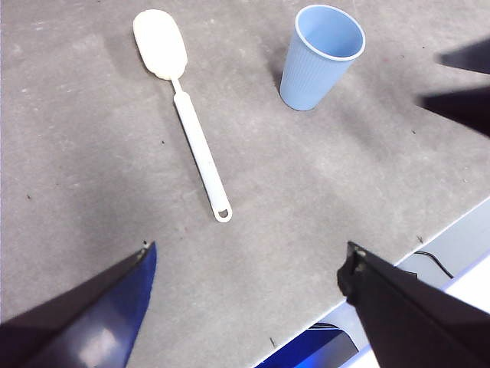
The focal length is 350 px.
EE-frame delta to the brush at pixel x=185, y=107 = left 77 millimetres / up 13 millimetres / forward 300 millimetres
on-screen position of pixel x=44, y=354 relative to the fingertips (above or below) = below
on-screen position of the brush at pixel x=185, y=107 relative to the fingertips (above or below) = above
